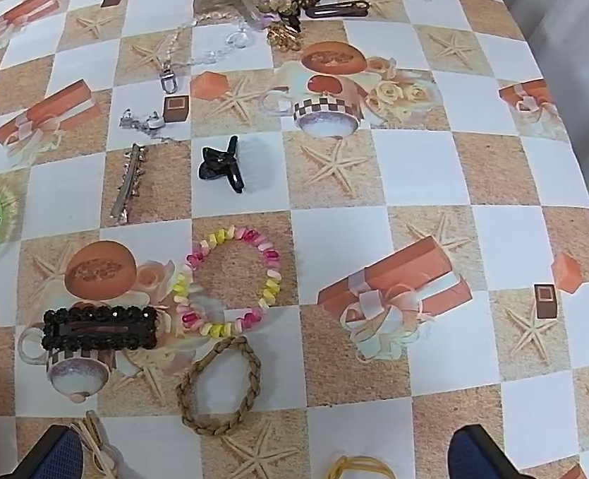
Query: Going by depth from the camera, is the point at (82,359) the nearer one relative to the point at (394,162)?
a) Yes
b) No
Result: a) Yes
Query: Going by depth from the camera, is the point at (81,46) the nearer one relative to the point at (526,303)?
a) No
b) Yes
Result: a) No
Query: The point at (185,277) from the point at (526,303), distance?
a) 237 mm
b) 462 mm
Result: a) 237 mm
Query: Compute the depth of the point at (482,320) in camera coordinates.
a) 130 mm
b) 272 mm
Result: b) 272 mm
